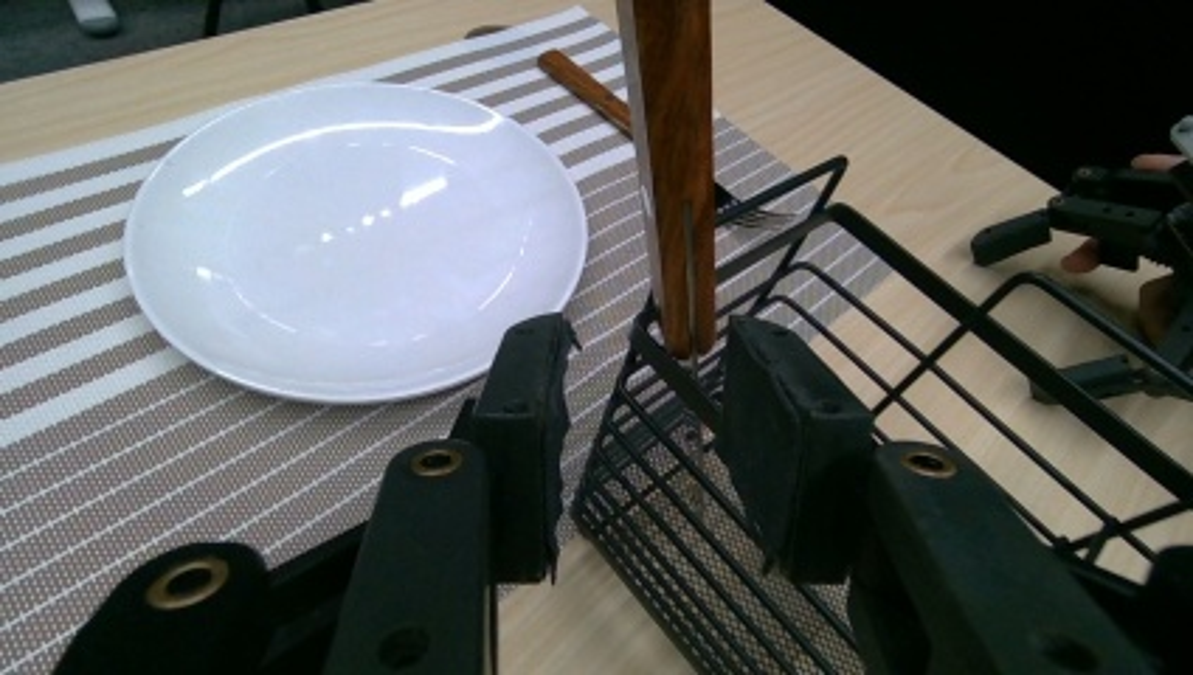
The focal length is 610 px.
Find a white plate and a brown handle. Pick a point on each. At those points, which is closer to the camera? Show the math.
White plate: pixel (358, 229), depth ≈ 29.5 cm
Brown handle: pixel (558, 63), depth ≈ 39.5 cm
Comparison: 29.5 < 39.5
Answer: white plate
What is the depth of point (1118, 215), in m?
0.314
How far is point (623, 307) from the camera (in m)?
0.300
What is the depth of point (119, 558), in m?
0.203
